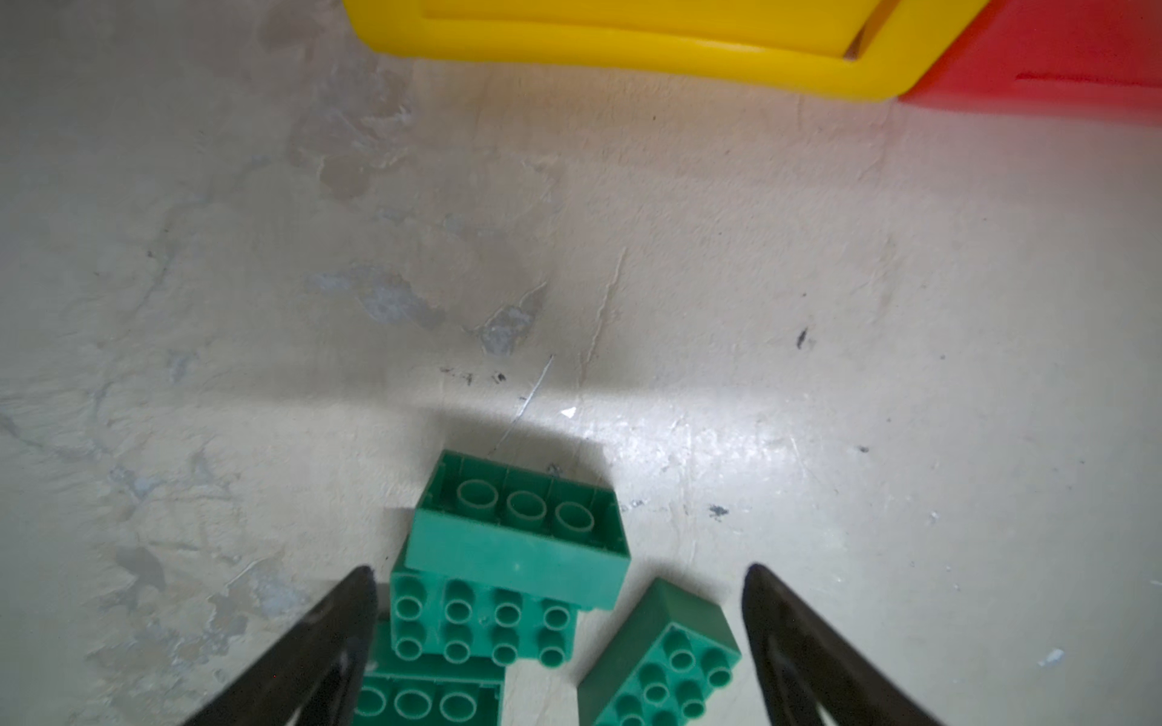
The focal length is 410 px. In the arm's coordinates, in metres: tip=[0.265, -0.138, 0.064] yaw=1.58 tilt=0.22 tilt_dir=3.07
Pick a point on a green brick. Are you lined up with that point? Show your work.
Green brick: pixel (510, 527)
Going straight down, the gripper lands at: (552, 462)
Error right in the picture ≈ -0.013 m
Error up in the picture ≈ -0.003 m
Picture right, in the arm's axes = (cos(yaw), sin(yaw)) = (cos(1.58), sin(1.58)) = (-0.009, 1.000)
Picture up, in the arm's axes = (-sin(yaw), cos(yaw)) = (-1.000, -0.009)
Move = error right × picture right + error up × picture up = -0.013 × (-0.009, 1.000) + (-0.003) × (-1.000, -0.009) = (0.003, -0.013) m
Goal = tip + move = (0.265, -0.138) + (0.003, -0.013) = (0.268, -0.151) m
Length of the move = √(0.003² + (-0.013)²) = 0.013 m
Lined up (within 0.02 m)? 0.013 < 0.02, so yes
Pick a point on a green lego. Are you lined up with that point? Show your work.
Green lego: pixel (425, 691)
Going straight down, the gripper lands at: (552, 462)
Error right in the picture ≈ -0.046 m
Error up in the picture ≈ -0.073 m
Picture right, in the arm's axes = (cos(yaw), sin(yaw)) = (cos(1.58), sin(1.58)) = (-0.009, 1.000)
Picture up, in the arm's axes = (-sin(yaw), cos(yaw)) = (-1.000, -0.009)
Move = error right × picture right + error up × picture up = -0.046 × (-0.009, 1.000) + (-0.073) × (-1.000, -0.009) = (0.073, -0.045) m
Goal = tip + move = (0.265, -0.138) + (0.073, -0.045) = (0.338, -0.183) m
Length of the move = √(0.073² + (-0.045)²) = 0.086 m
Lined up (within 0.02 m)? 0.086 ≥ 0.02, so no
